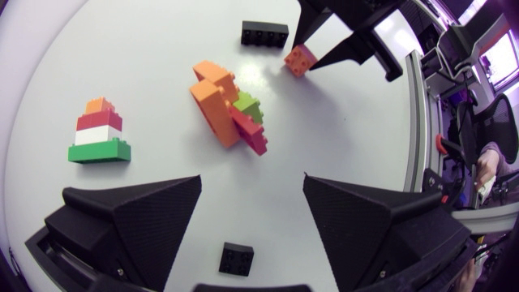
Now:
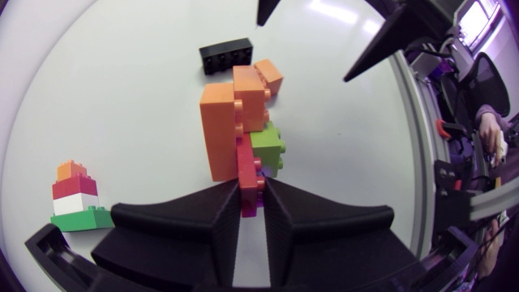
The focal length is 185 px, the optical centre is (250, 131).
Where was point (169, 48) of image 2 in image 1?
[212, 15]
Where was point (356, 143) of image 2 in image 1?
[359, 130]
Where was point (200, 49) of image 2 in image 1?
[243, 22]
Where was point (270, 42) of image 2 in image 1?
hidden
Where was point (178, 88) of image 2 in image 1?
[215, 50]
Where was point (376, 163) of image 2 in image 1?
[373, 153]
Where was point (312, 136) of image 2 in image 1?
[322, 114]
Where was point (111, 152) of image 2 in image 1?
[144, 95]
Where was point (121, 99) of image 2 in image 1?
[161, 51]
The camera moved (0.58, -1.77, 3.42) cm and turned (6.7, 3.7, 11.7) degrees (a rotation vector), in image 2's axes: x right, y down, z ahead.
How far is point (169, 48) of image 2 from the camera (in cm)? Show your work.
Match in image 1: (212, 15)
Lens distortion: too large to triangulate
Depth by eye ~ 23.4 cm
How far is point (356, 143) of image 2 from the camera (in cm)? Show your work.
Match in image 1: (359, 130)
Lens distortion: too large to triangulate
Depth by eye ~ 19.9 cm
